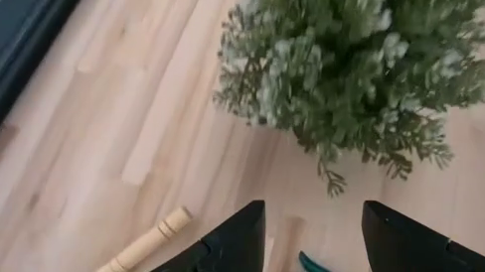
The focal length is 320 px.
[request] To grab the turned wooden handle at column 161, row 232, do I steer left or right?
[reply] left
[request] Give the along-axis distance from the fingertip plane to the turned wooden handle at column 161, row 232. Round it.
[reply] 16 cm
